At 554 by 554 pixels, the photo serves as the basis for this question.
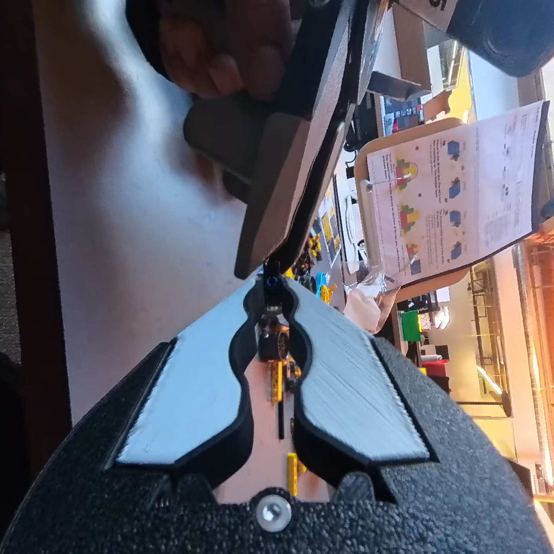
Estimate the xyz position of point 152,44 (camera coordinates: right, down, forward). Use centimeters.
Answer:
(-6.7, -12.2, 18.4)

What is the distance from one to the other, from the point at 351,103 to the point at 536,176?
81.9cm

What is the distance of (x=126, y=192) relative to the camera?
0.584 ft

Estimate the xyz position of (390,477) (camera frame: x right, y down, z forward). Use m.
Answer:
(0.022, 0.040, 0.057)

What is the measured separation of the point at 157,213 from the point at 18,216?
69 millimetres

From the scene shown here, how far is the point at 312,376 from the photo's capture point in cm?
8.1

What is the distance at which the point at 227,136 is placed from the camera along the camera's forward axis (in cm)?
14.1

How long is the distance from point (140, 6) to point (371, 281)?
1.557 ft

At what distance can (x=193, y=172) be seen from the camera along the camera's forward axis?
9.40 inches

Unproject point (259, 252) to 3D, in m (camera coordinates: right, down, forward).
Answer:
(-0.007, -0.009, 0.133)

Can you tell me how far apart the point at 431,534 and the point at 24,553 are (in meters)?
0.06

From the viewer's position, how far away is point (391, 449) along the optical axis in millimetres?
62

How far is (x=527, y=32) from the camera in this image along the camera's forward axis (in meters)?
0.14

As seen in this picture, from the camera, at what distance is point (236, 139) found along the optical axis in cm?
14.0

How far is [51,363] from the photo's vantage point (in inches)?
5.15

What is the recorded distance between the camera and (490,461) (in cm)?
6.0
